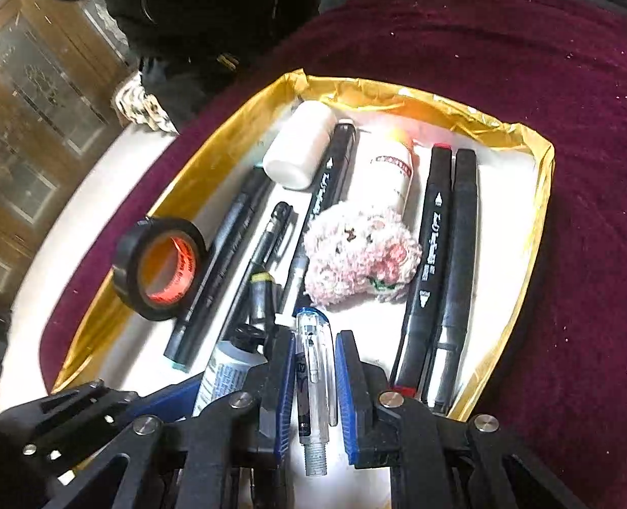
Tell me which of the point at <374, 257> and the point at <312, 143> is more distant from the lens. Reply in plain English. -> Seen from the camera, of the point at <374, 257> and the point at <312, 143> the further one is the point at <312, 143>.
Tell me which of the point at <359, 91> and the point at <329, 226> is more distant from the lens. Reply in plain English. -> Seen from the camera, of the point at <359, 91> and the point at <329, 226> the further one is the point at <359, 91>.
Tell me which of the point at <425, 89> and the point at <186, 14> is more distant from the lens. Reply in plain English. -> Seen from the camera, of the point at <425, 89> and the point at <186, 14> the further one is the point at <186, 14>.
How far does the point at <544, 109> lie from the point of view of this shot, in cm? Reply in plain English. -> The point at <544, 109> appears at a camera distance of 17.0 centimeters.
